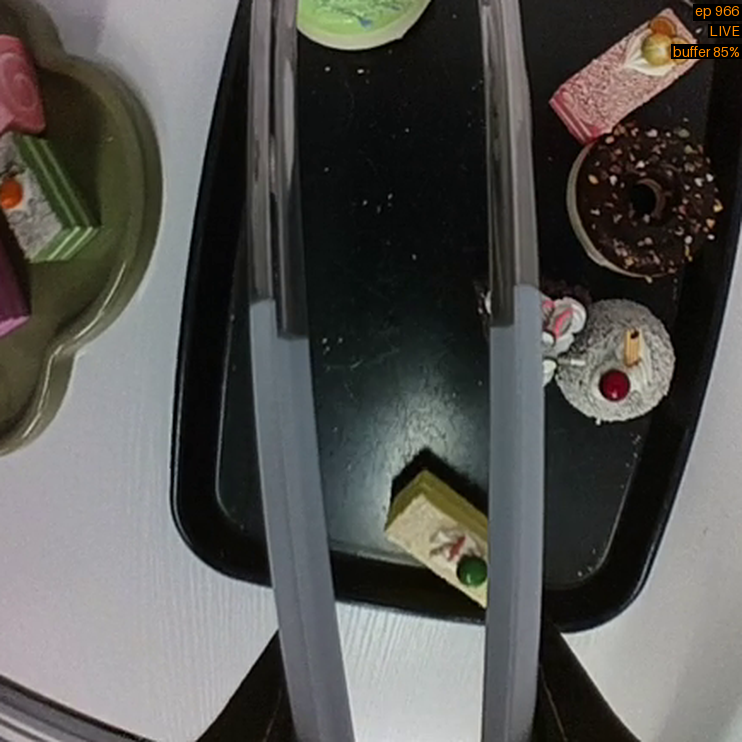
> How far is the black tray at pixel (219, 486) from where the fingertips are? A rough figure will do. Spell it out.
twenty-two centimetres
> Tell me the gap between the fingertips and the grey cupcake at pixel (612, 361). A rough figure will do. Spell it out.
seventeen centimetres
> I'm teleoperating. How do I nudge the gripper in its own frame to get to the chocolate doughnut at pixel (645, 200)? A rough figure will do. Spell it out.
ten centimetres right, three centimetres up, nineteen centimetres forward
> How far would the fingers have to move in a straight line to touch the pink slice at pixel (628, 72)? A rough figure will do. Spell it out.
twenty-two centimetres
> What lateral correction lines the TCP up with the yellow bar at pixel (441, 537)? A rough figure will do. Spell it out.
one centimetre right
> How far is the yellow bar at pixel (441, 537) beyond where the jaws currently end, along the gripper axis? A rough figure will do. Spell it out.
twelve centimetres
